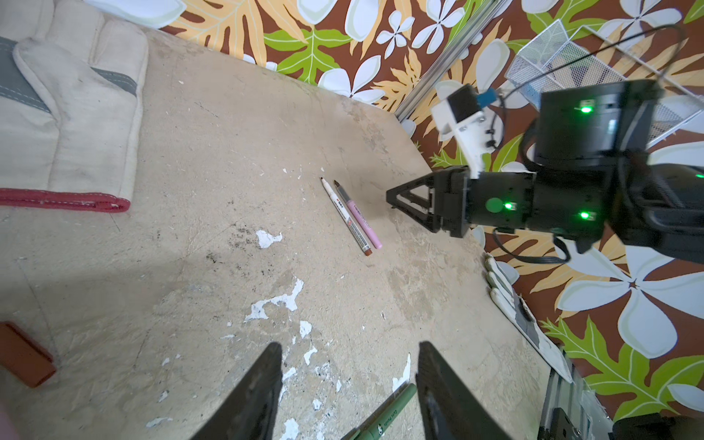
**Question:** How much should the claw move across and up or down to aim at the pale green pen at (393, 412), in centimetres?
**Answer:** Lining up the fingers on the pale green pen at (393, 412) means moving them 4 centimetres to the right and 18 centimetres down.

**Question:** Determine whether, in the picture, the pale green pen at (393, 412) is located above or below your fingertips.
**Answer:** The pale green pen at (393, 412) appears below the fingertips in the picture.

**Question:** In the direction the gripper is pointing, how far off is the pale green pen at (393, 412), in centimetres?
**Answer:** The approach depth from the fingertips to the pale green pen at (393, 412) is about 7 centimetres.

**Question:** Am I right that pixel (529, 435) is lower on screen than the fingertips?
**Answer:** Yes.

